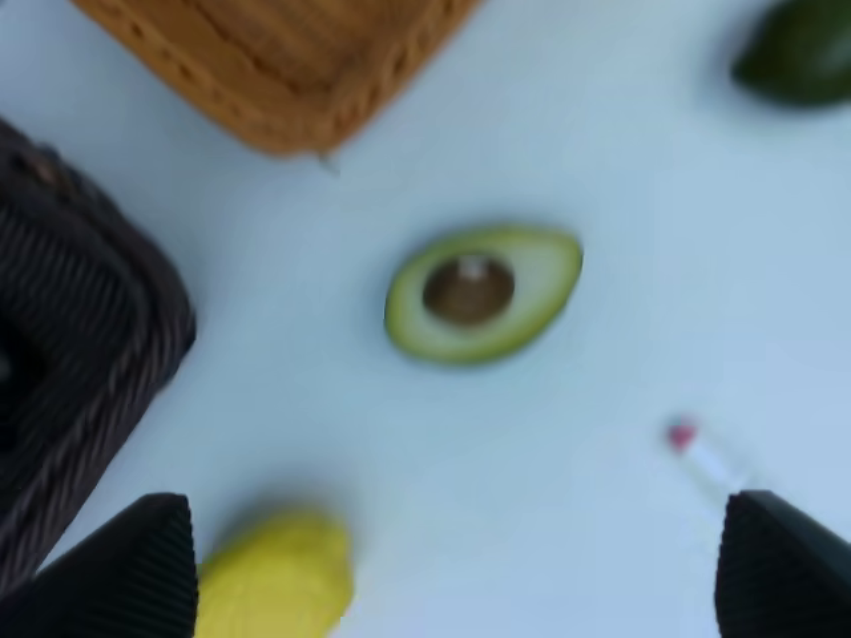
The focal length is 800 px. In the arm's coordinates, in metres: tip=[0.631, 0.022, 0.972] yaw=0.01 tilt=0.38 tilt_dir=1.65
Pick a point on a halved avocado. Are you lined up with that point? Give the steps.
Halved avocado: at (482, 294)
Spot straight below the gripper: (453, 373)
Gap right in the image: about 0.012 m
Gap up in the image: about 0.037 m
Image right, in the arm's axes = (cos(yaw), sin(yaw)) = (cos(0.01), sin(0.01)) = (1.000, 0.010)
Image up, in the arm's axes = (-sin(yaw), cos(yaw)) = (-0.010, 1.000)
Move = gap right * image right + gap up * image up = 0.012 * (1.000, 0.010) + 0.037 * (-0.010, 1.000) = (0.012, 0.037) m
Target = tip + move = (0.631, 0.022) + (0.012, 0.037) = (0.643, 0.059) m
Length of the move = sqrt(0.012^2 + 0.037^2) = 0.039 m
Lined up (within 0.02 m)? 0.039 >= 0.02, so no
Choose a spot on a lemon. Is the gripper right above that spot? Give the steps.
Lemon: at (273, 578)
Spot straight below the gripper: (453, 373)
Gap right in the image: about -0.075 m
Gap up in the image: about -0.079 m
Image right, in the arm's axes = (cos(yaw), sin(yaw)) = (cos(0.01), sin(0.01)) = (1.000, 0.010)
Image up, in the arm's axes = (-sin(yaw), cos(yaw)) = (-0.010, 1.000)
Move = gap right * image right + gap up * image up = -0.075 * (1.000, 0.010) + (-0.079) * (-0.010, 1.000) = (-0.074, -0.080) m
Target = tip + move = (0.631, 0.022) + (-0.074, -0.080) = (0.557, -0.058) m
Length of the move = sqrt((-0.074)^2 + (-0.080)^2) = 0.109 m
Lined up (within 0.02 m)? 0.109 >= 0.02, so no
